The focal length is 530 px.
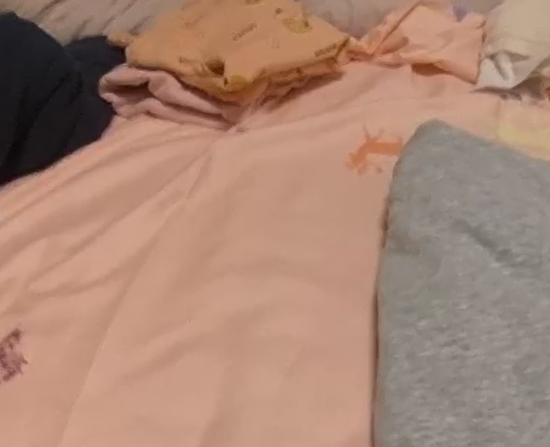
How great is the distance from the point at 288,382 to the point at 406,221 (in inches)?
4.62

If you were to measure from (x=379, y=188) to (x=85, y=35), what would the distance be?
0.522 m

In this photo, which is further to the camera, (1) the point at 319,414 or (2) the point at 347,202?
(2) the point at 347,202

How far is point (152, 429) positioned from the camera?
10.52 inches

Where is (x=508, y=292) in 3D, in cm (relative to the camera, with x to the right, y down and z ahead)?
(12.1, 3.3, 25.5)

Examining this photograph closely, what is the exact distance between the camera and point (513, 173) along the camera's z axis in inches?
12.59

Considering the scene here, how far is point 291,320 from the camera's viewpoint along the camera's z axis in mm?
317

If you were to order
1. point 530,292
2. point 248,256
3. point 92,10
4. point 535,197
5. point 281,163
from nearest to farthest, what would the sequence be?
point 530,292, point 535,197, point 248,256, point 281,163, point 92,10

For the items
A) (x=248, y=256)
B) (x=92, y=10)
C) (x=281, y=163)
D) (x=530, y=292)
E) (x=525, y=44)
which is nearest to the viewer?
(x=530, y=292)

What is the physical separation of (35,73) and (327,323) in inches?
14.29

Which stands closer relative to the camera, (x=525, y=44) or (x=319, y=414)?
(x=319, y=414)

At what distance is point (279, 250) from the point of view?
368 mm

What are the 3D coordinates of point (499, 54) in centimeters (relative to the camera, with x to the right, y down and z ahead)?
(23.2, -20.0, 53.4)

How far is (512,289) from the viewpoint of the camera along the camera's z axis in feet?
0.842

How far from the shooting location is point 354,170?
17.32 inches

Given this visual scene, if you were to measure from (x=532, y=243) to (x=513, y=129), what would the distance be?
24.4 centimetres

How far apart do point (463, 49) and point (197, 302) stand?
432 millimetres

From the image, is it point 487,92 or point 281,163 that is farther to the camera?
point 487,92

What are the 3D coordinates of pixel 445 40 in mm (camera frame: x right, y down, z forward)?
(182, -224, 579)

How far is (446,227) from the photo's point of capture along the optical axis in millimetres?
297

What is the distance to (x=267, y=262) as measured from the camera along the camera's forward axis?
1.181ft

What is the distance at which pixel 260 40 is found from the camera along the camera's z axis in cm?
50.4

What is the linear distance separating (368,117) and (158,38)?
0.247 m
